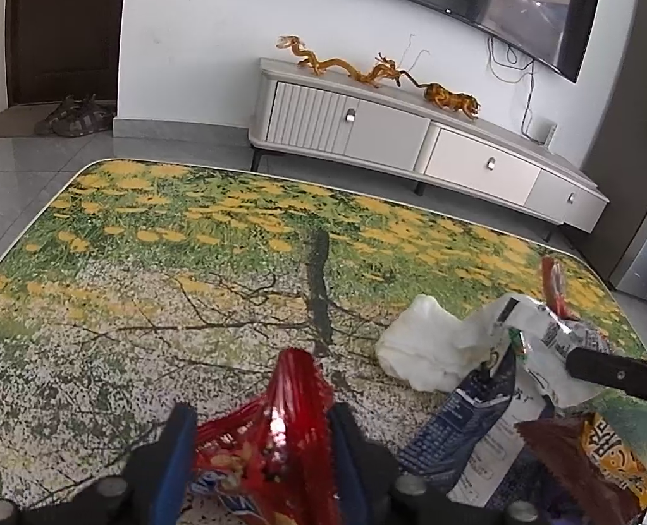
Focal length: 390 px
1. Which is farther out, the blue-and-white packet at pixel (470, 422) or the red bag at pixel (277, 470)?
blue-and-white packet
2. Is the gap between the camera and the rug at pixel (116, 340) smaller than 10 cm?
No.
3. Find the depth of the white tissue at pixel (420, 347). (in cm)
20.6
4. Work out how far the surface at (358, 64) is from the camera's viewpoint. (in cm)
144.6
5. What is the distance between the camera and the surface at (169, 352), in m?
0.172
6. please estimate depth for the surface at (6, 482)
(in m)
0.094
